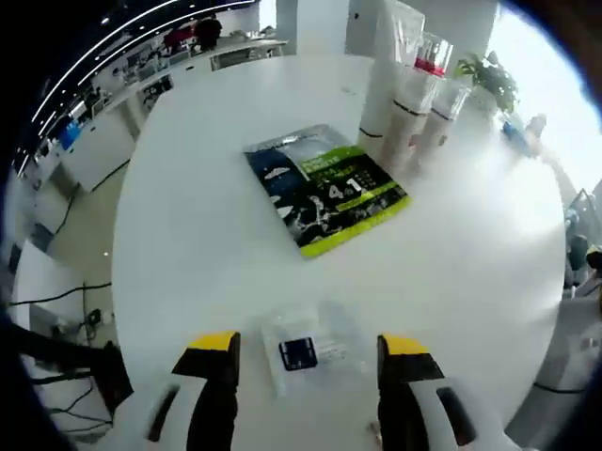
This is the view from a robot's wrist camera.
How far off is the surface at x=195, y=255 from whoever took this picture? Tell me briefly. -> Around 148 millimetres.
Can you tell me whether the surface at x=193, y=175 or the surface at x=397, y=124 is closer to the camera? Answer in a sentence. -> The surface at x=397, y=124 is the nearer one.
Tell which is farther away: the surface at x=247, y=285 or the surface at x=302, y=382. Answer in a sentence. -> The surface at x=247, y=285 is the farther one.
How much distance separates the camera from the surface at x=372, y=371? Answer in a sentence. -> It's roughly 113 millimetres from the lens.
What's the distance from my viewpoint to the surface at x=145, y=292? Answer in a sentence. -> The depth is 129 millimetres.
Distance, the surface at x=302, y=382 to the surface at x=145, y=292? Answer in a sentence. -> It comes to 153 millimetres.
